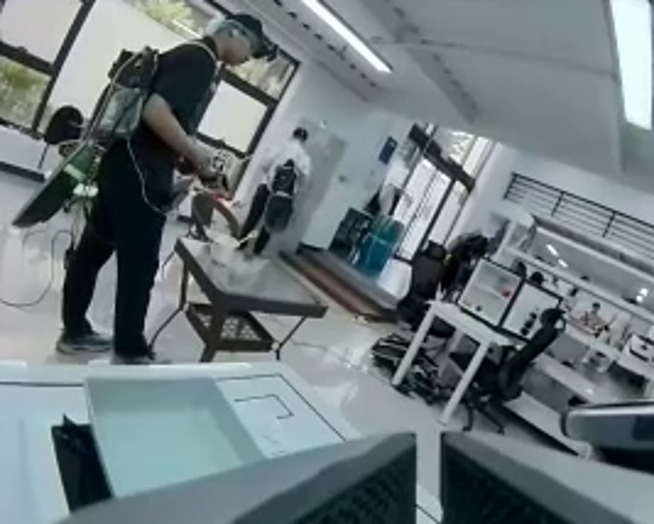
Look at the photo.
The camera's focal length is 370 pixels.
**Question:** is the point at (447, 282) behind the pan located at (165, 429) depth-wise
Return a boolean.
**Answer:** true

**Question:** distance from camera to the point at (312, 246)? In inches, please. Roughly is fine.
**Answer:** ~194 in

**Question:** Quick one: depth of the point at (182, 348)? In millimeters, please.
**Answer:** ~2136 mm

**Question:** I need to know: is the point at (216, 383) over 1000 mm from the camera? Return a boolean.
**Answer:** false

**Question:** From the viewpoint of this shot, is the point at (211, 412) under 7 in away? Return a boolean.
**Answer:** false

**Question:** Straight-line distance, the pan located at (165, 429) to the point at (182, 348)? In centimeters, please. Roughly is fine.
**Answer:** ~189 cm

